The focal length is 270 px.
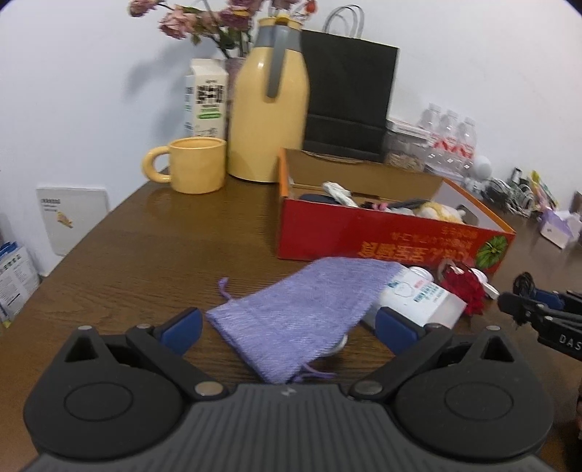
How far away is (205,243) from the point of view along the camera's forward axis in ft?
0.992

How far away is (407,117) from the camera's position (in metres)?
0.641

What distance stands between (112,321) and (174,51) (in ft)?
2.316

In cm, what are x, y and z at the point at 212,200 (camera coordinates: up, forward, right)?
(6.4, 40.0, -11.6)

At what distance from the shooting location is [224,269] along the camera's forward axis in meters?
0.267

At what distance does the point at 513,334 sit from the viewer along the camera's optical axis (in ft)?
0.708

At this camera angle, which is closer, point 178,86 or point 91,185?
point 178,86

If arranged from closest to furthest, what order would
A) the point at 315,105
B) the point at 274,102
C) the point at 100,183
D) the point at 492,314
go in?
the point at 492,314
the point at 274,102
the point at 315,105
the point at 100,183

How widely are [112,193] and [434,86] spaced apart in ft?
3.440

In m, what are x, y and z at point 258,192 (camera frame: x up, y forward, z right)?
(0.082, 0.444, -0.050)

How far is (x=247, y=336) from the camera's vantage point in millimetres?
176

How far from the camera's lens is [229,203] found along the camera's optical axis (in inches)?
15.67

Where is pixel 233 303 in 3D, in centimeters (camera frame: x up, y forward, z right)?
(-4.9, 21.1, -4.4)

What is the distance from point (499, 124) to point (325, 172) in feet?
2.221

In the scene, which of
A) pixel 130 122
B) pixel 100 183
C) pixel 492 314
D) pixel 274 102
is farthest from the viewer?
pixel 100 183

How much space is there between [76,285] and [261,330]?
0.197 metres

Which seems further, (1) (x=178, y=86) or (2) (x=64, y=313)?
(1) (x=178, y=86)

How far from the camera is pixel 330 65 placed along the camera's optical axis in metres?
0.498

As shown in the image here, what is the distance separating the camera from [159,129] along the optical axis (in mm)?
666

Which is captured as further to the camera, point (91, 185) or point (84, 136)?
point (91, 185)

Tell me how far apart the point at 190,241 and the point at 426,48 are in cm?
75.2

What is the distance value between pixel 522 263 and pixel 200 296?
1.741 ft

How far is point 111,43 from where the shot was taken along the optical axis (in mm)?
507
